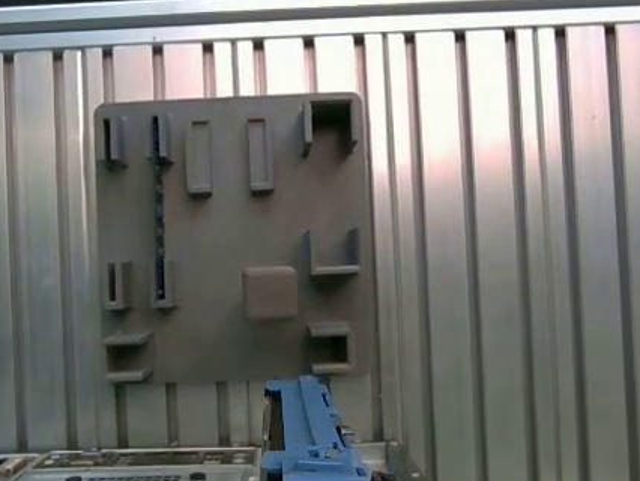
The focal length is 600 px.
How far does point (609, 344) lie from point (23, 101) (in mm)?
495

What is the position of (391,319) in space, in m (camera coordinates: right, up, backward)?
(0.054, -0.061, -0.463)

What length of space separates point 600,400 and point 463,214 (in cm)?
17.9

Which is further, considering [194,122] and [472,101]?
[472,101]

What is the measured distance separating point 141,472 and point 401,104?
1.085ft

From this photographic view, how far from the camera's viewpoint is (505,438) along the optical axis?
0.464 metres

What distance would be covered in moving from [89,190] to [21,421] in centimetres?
18.7

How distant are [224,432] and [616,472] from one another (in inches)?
12.05

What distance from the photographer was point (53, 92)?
1.489 ft

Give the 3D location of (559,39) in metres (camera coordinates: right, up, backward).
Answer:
(0.188, 0.158, -0.489)

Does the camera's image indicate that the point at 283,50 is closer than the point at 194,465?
No

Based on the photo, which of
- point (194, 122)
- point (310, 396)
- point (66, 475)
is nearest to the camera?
point (310, 396)

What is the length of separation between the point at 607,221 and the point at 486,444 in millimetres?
197

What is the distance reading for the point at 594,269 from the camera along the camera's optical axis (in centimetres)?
47.6

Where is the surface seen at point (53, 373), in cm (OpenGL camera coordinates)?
(-20.6, -10.3, -44.0)

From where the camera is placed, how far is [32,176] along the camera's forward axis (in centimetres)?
44.9

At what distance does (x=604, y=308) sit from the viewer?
1.557 feet

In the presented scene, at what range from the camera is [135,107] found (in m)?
0.448

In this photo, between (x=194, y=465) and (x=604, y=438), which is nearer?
(x=194, y=465)

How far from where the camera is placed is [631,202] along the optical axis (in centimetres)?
48.0

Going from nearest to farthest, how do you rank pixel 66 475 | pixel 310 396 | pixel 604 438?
pixel 310 396 < pixel 66 475 < pixel 604 438

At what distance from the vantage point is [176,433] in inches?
17.58

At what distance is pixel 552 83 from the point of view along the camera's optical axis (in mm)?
482
